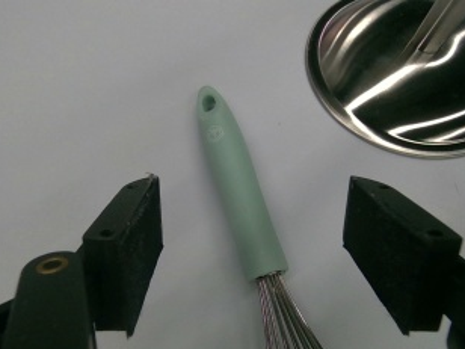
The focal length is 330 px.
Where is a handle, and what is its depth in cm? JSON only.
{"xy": [261, 256], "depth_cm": 16.1}
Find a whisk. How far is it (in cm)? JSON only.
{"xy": [293, 345], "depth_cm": 15.2}
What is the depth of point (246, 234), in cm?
16.8
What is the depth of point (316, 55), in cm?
23.5
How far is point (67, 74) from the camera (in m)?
0.240
